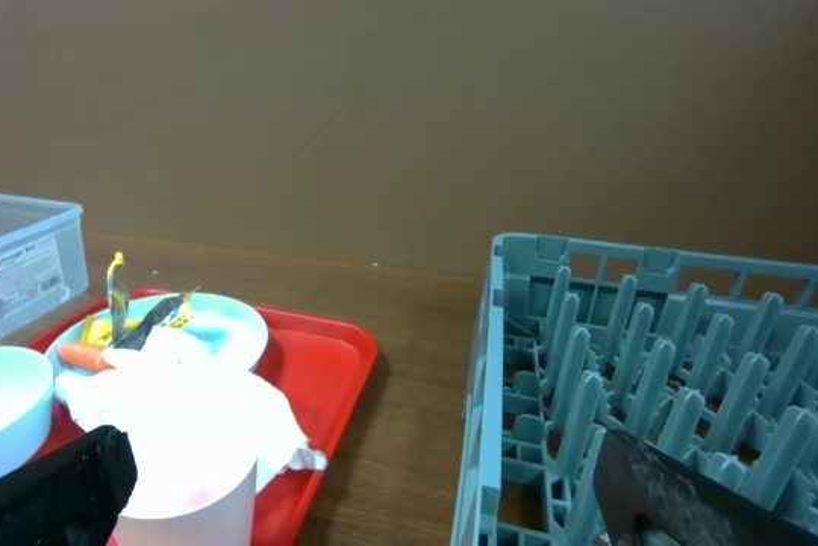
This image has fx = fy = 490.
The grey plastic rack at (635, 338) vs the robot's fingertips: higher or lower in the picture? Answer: Higher
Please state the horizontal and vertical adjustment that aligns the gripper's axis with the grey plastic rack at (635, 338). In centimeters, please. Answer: 20.8cm to the right, 13.0cm down
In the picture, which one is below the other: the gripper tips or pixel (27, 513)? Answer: Pixel (27, 513)
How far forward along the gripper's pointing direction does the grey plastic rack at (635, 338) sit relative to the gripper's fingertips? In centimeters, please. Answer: 24.8cm
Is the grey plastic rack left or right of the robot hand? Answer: Right
